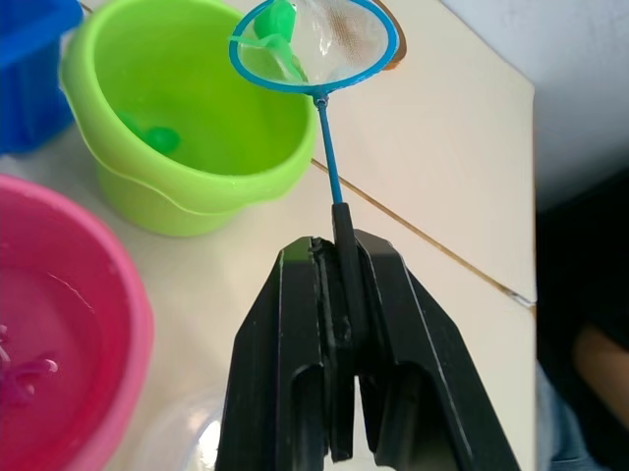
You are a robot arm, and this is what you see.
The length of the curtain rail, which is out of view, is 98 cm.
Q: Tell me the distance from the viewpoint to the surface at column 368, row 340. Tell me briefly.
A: Measured from the camera, the surface at column 368, row 340 is 65 millimeters away.
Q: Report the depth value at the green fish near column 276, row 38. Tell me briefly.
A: The green fish near column 276, row 38 sits 165 millimeters from the camera.
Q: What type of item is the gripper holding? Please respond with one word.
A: Net
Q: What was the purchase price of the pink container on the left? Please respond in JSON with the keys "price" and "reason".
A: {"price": null, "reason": "The purchase price cannot be determined from the photo."}
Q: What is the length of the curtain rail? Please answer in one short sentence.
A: The curtain rail is 98 cm long.
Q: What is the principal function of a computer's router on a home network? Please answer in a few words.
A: Directing data between networks
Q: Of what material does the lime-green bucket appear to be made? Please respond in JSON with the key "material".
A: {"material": "plastic"}
